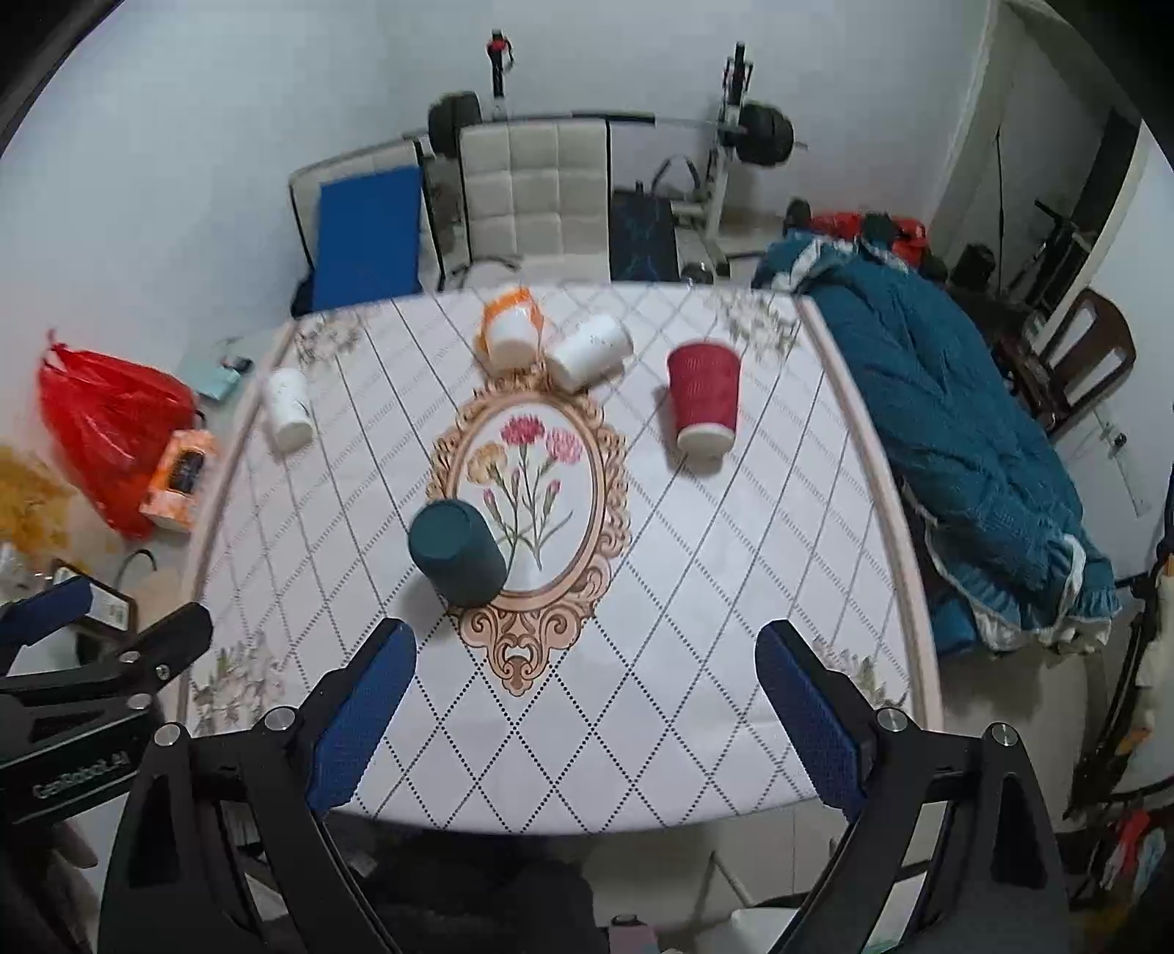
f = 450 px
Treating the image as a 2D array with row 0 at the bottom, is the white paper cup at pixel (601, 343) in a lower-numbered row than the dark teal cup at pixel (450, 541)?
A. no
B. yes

A. no

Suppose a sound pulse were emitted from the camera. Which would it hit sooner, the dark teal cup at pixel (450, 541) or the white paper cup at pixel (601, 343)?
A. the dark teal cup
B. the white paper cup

A. the dark teal cup

